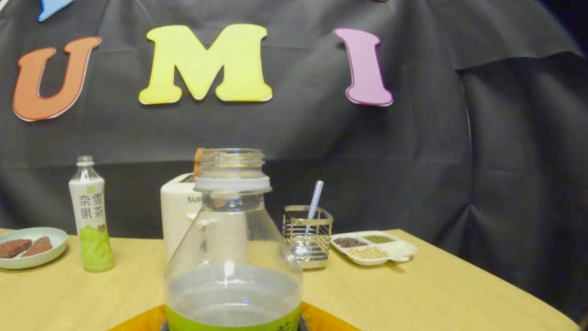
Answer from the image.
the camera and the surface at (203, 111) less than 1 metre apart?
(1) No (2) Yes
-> 2
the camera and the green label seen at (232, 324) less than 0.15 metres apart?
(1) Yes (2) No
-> 1
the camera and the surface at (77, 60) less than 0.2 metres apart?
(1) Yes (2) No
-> 2
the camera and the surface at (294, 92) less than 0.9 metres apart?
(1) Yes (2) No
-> 1
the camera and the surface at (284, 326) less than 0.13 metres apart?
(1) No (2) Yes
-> 2
